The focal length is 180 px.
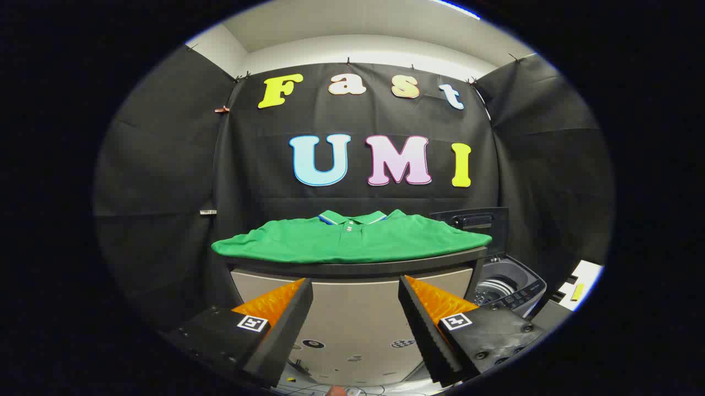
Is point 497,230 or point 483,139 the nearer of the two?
point 497,230

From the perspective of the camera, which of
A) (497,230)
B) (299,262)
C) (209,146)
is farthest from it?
(209,146)

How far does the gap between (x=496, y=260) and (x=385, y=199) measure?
0.641 meters

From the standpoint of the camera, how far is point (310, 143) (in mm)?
886

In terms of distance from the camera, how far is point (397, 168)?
0.929m

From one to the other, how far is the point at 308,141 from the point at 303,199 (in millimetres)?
355

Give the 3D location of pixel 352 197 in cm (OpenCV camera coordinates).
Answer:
(-1.4, -4.9, 92.5)

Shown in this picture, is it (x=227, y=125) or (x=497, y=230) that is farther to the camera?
(x=227, y=125)

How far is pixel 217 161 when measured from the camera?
809 mm

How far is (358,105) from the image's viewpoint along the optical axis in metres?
0.897

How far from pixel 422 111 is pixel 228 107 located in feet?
4.159

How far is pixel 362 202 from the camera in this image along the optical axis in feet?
3.049

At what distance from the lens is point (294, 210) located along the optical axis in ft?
2.966

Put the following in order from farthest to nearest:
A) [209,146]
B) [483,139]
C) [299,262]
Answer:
[483,139] > [209,146] > [299,262]

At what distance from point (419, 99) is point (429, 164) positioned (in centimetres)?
51.5

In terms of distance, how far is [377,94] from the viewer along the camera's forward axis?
2.946 ft

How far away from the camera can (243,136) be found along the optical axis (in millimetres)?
846

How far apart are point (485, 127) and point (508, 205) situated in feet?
2.144

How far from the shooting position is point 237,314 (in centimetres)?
6.4

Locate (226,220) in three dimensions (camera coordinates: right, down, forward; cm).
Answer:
(-74.6, 10.2, 84.6)

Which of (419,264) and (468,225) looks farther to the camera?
(468,225)

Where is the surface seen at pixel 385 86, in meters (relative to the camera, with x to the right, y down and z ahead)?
(0.189, -0.866, 0.896)

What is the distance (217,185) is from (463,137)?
60.76 inches
